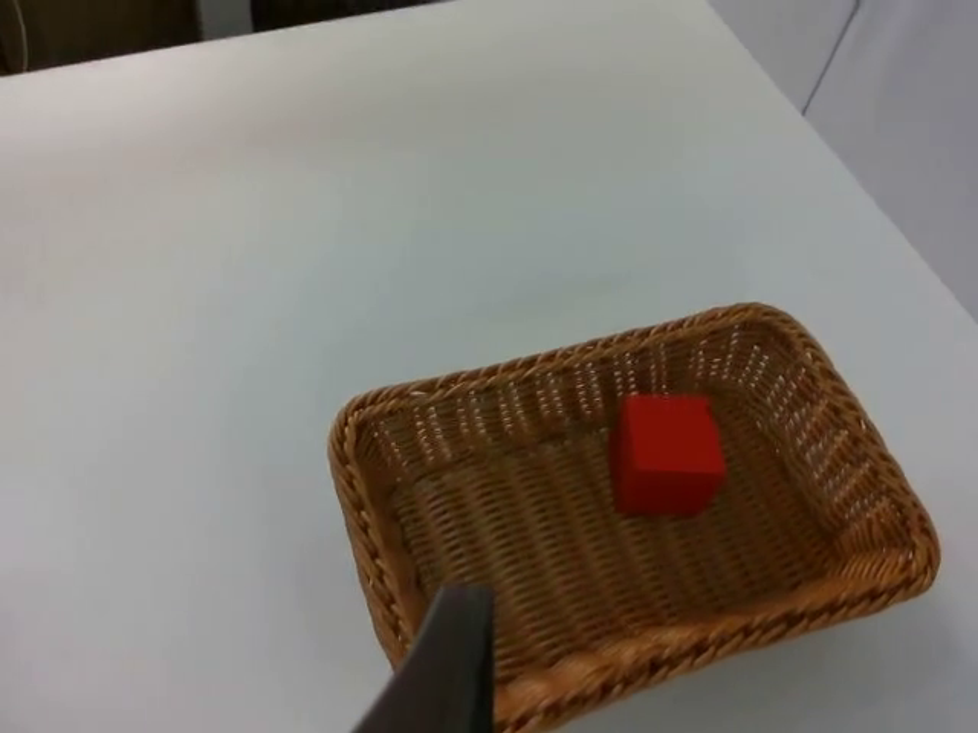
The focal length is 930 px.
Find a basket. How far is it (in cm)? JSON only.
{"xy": [469, 474], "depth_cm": 53.5}
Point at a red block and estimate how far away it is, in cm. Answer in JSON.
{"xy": [667, 457], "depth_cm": 49.3}
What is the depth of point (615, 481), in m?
0.531
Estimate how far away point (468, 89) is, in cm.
73.0
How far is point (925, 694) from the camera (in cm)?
51.3
